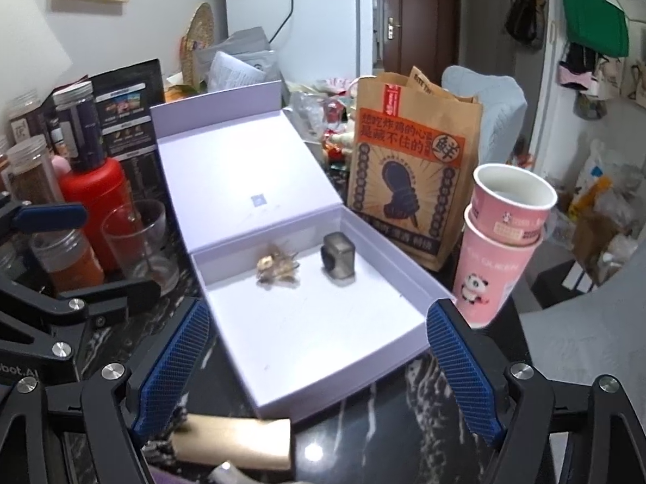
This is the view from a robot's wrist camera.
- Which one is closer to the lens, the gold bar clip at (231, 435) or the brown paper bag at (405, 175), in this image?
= gold bar clip
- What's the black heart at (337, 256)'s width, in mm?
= 43
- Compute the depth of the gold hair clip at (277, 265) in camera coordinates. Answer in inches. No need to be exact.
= 16
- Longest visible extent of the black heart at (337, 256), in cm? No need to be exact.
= 7
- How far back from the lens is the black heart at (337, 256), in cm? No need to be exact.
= 41
